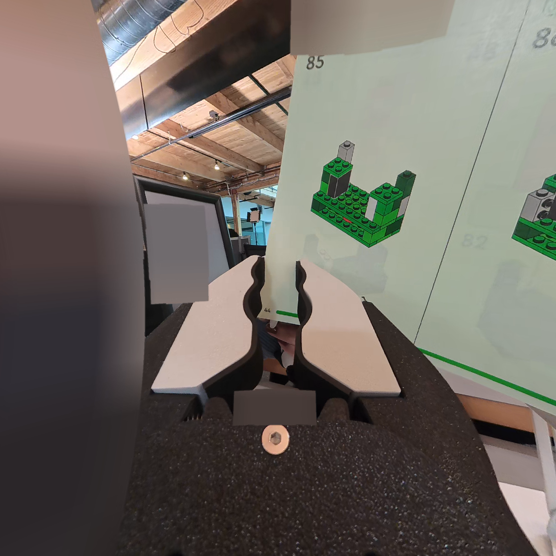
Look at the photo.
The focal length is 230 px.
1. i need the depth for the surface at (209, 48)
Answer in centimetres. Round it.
196 cm.
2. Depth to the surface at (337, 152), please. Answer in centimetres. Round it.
13 cm.
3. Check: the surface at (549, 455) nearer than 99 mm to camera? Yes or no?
No.
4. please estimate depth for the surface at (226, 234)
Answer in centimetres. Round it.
64 cm.
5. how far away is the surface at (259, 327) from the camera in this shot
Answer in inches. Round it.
11 in.
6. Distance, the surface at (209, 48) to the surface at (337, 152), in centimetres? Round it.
268 cm.
